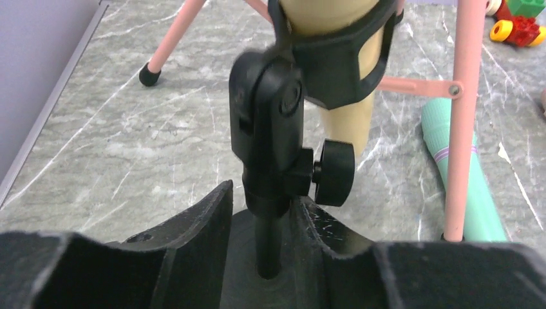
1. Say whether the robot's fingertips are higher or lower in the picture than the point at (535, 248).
higher
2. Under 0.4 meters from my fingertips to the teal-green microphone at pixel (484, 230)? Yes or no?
yes
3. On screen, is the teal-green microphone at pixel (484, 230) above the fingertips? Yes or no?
no
